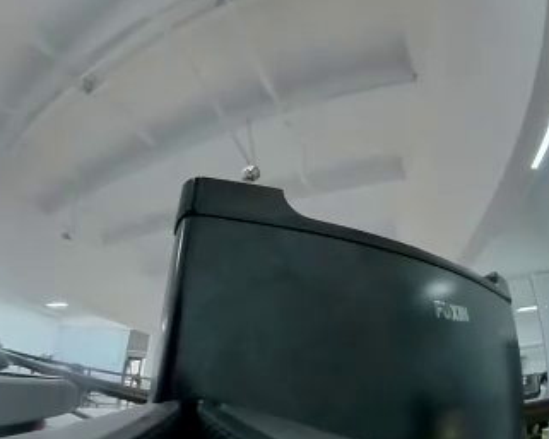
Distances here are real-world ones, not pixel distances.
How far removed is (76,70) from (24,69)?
2.375 feet

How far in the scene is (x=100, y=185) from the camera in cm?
333.2

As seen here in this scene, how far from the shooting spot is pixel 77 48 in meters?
1.805

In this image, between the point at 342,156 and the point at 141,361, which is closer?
the point at 342,156

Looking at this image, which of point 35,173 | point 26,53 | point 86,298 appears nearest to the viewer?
point 26,53

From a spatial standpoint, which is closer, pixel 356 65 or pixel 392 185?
pixel 356 65

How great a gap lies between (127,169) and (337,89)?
2.749 m

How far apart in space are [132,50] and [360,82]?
214.4 centimetres

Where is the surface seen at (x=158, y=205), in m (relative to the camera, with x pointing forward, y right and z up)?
(4.189, -1.963, 0.290)

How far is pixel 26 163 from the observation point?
2777mm

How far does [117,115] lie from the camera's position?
265.5 centimetres

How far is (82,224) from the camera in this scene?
4326mm

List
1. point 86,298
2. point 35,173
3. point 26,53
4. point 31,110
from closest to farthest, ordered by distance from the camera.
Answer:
point 26,53 < point 31,110 < point 35,173 < point 86,298

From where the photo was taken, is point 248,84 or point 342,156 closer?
point 248,84

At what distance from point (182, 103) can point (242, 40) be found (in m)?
0.944

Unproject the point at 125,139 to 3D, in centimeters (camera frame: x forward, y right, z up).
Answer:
(296.6, -182.3, 111.8)

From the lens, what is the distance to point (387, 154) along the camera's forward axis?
3609mm

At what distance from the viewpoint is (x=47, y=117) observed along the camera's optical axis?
2120 millimetres

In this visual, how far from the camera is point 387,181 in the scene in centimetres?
386.2

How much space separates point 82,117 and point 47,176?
4.952 ft

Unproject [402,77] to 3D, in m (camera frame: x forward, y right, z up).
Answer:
(2.514, 1.296, 1.389)

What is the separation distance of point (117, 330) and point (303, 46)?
297.09 inches

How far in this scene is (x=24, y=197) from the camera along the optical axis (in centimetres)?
334.2
